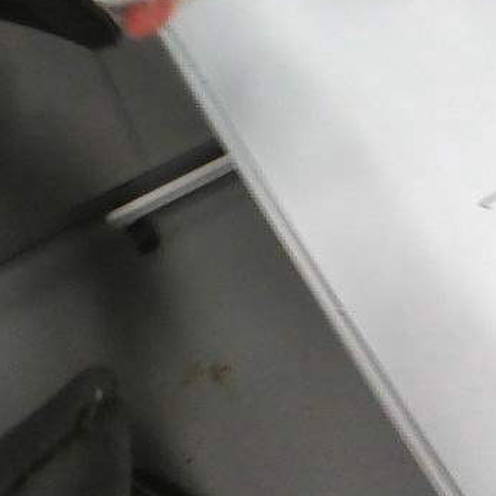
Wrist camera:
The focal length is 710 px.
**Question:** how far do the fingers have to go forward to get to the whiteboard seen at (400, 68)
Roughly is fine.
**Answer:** 35cm

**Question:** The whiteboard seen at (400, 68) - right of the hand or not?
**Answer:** yes

